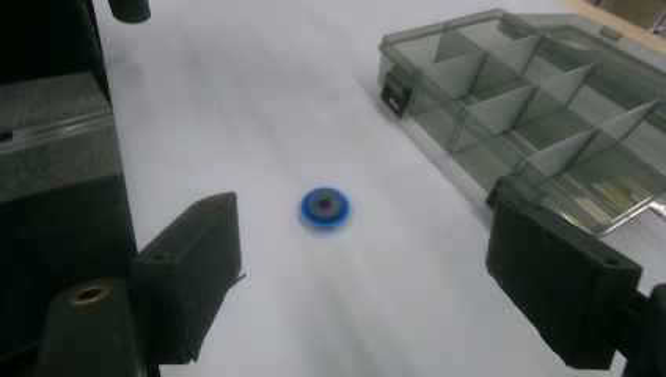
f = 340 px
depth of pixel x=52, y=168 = 103.6 cm.
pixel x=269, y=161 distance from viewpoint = 23.4 cm.
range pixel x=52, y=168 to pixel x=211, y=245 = 126.9 cm.
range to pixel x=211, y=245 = 7.6 cm.
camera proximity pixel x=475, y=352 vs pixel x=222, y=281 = Pixel x=222, y=281.
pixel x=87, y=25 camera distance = 25.9 cm.
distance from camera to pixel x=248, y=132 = 25.0 cm.
